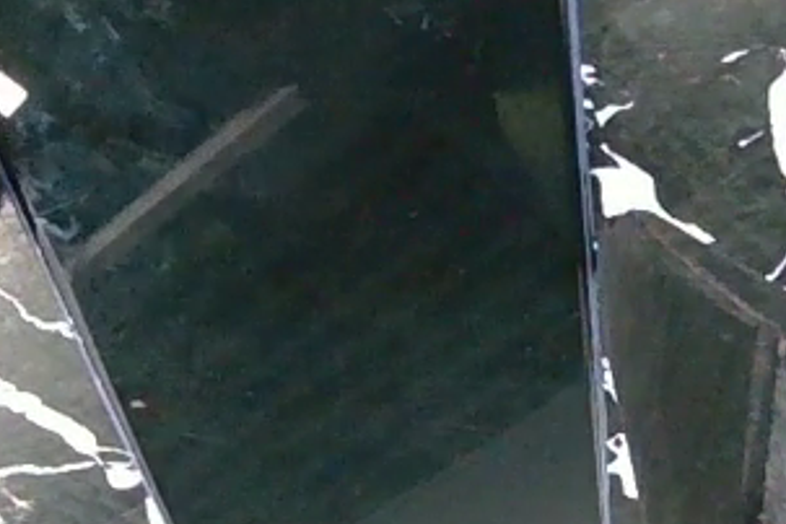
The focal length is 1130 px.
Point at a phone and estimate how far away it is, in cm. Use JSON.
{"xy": [255, 1], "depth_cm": 12.8}
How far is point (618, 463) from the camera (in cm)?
19.0
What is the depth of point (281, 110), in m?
0.136
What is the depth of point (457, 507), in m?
0.182
